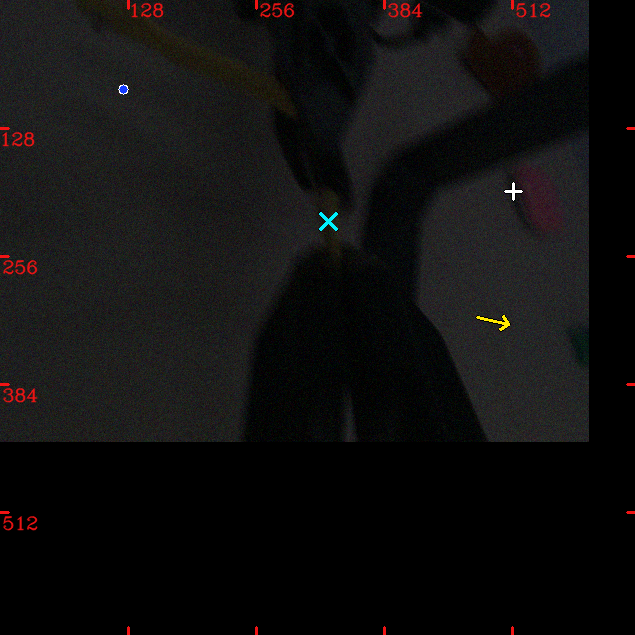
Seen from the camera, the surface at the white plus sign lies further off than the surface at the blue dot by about 224 mm.
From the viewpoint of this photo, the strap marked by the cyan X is 90 mm away.
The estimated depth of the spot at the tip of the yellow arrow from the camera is 303 mm.
